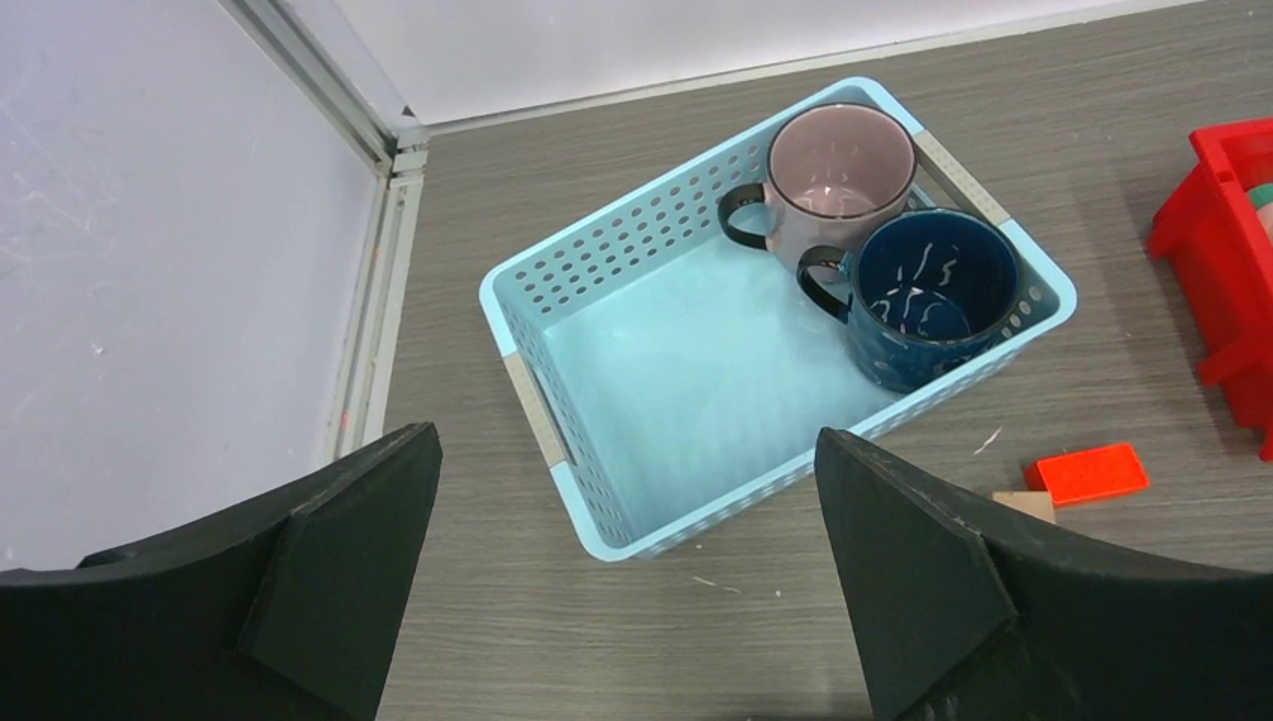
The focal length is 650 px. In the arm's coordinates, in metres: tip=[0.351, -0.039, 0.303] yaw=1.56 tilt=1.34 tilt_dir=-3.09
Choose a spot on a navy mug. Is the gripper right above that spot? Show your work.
Navy mug: at (934, 266)
Where the gripper would land: (731, 593)
Offset right in the image ≈ 0.143 m
Offset up in the image ≈ 0.184 m
Image right, in the arm's axes = (cos(yaw), sin(yaw)) = (cos(1.56), sin(1.56)) = (0.011, 1.000)
Image up, in the arm's axes = (-sin(yaw), cos(yaw)) = (-1.000, 0.011)
Move = offset right * image right + offset up * image up = 0.143 * (0.011, 1.000) + 0.184 * (-1.000, 0.011) = (-0.182, 0.145) m
Goal = tip + move = (0.351, -0.039) + (-0.182, 0.145) = (0.169, 0.106) m
Length of the move = sqrt((-0.182)^2 + 0.145^2) = 0.233 m
Lined up (within 0.02 m)? 0.233 >= 0.02, so no
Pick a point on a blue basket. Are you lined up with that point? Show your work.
Blue basket: at (682, 374)
Where the gripper would land: (731, 593)
Offset right in the image ≈ -0.025 m
Offset up in the image ≈ 0.146 m
Image right, in the arm's axes = (cos(yaw), sin(yaw)) = (cos(1.56), sin(1.56)) = (0.011, 1.000)
Image up, in the arm's axes = (-sin(yaw), cos(yaw)) = (-1.000, 0.011)
Move = offset right * image right + offset up * image up = -0.025 * (0.011, 1.000) + 0.146 * (-1.000, 0.011) = (-0.146, -0.023) m
Goal = tip + move = (0.351, -0.039) + (-0.146, -0.023) = (0.205, -0.062) m
Length of the move = sqrt((-0.146)^2 + (-0.023)^2) = 0.148 m
Lined up (within 0.02 m)? 0.148 >= 0.02, so no
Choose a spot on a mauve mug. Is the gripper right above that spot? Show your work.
Mauve mug: at (833, 191)
Where the gripper would land: (731, 593)
Offset right in the image ≈ 0.091 m
Offset up in the image ≈ 0.253 m
Image right, in the arm's axes = (cos(yaw), sin(yaw)) = (cos(1.56), sin(1.56)) = (0.011, 1.000)
Image up, in the arm's axes = (-sin(yaw), cos(yaw)) = (-1.000, 0.011)
Move = offset right * image right + offset up * image up = 0.091 * (0.011, 1.000) + 0.253 * (-1.000, 0.011) = (-0.252, 0.094) m
Goal = tip + move = (0.351, -0.039) + (-0.252, 0.094) = (0.099, 0.055) m
Length of the move = sqrt((-0.252)^2 + 0.094^2) = 0.269 m
Lined up (within 0.02 m)? 0.269 >= 0.02, so no
